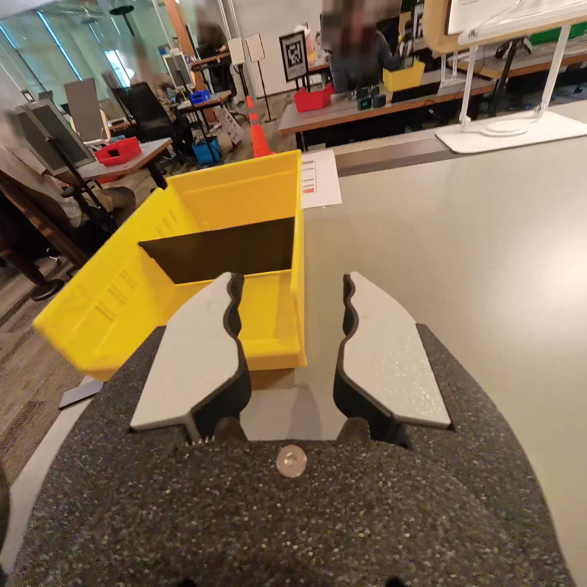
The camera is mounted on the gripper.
Roughly how far is point (252, 210) from point (486, 428) in the actual scene? Use a full sentence.
The distance separating point (252, 210) and point (486, 428) is roughly 40.0 cm.
What's the z-distance of point (105, 334) from the camera? Use a full sentence.
The distance from the camera to point (105, 334) is 24.2 cm.
Estimate the extra distance from the camera to point (184, 170) compared with point (252, 210). Use a full sentence.
The range offset of point (184, 170) beyond point (252, 210) is 328.3 cm.
What is the true 3D distance from point (355, 185) to point (184, 170)? Tell me briefly.
Straight-line distance, point (355, 185) to point (184, 170): 401.3 cm.
Which is the closer of the two, point (98, 109) or point (355, 185)? Use a full sentence.
Between point (98, 109) and point (355, 185), the one that comes first in depth is point (355, 185).
Point (98, 109) and point (105, 334): distance? Use a full sentence.
From point (98, 109) to point (105, 334) it is 274.6 cm.
I want to know how far point (85, 234) is from the camera. Use a full sentence.
The photo places point (85, 234) at a depth of 175.6 cm.
